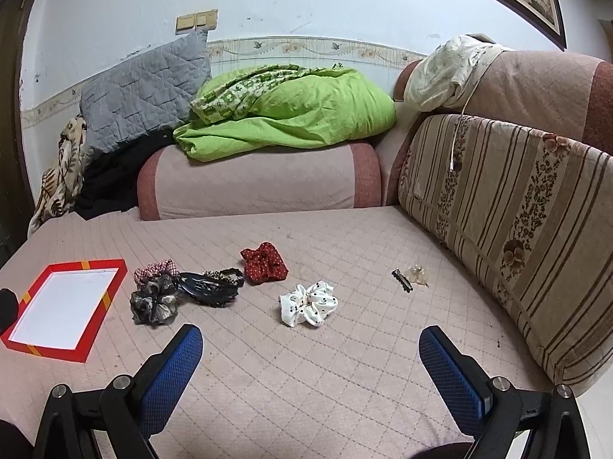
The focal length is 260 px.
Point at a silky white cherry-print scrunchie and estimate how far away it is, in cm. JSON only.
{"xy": [309, 305], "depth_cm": 38.8}
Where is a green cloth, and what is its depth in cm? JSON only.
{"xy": [290, 105], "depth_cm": 68.9}
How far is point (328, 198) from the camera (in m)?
0.791
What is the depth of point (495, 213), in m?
0.394
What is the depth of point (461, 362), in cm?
7.6
